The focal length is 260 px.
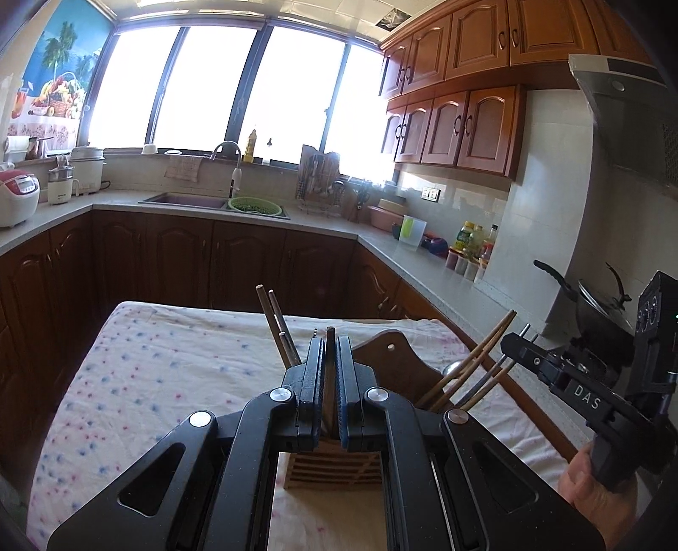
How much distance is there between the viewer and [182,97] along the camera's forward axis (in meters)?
1.359

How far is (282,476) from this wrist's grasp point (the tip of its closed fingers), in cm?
21.3

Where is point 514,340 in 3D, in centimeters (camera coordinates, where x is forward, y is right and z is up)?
(15.7, 14.3, -4.7)

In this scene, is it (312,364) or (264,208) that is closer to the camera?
(312,364)

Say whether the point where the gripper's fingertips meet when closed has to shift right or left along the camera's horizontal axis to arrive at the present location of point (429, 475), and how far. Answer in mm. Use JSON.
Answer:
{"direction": "right", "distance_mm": 24}

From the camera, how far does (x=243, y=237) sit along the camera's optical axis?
3.902 feet

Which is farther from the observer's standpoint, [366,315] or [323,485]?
[366,315]

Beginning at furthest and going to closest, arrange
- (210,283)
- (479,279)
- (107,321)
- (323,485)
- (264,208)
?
(264,208)
(210,283)
(479,279)
(107,321)
(323,485)

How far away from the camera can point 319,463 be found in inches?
7.44

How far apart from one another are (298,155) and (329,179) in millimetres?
440

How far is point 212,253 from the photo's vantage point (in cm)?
117.4

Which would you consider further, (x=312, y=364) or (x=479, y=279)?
(x=479, y=279)

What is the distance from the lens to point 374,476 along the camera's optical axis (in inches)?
8.06

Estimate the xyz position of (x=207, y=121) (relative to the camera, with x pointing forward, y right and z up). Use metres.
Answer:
(1.495, -0.853, 1.127)

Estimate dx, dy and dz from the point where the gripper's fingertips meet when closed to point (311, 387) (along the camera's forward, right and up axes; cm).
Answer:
(-4.5, -0.5, -0.3)

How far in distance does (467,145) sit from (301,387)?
1.227 meters

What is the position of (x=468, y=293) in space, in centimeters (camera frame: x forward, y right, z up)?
(82.6, 49.9, -5.5)

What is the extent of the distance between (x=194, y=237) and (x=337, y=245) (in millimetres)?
708

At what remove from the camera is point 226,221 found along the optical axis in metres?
1.135

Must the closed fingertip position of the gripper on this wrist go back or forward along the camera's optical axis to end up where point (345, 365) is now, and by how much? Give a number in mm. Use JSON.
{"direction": "back", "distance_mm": 30}

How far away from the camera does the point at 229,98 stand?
1466 millimetres

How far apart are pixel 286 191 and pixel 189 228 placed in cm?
74.9

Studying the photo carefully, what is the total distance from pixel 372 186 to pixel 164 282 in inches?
58.42

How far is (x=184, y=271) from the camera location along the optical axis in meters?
1.169

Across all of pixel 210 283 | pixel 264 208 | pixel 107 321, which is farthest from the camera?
pixel 264 208

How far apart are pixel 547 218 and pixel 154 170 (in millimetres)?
2092

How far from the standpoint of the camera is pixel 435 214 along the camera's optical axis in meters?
1.546
